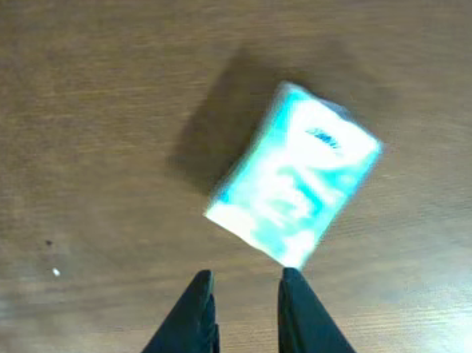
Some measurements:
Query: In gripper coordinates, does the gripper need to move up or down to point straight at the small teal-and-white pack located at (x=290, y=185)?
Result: Down
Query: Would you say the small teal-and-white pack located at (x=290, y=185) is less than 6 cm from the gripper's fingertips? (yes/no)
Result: No
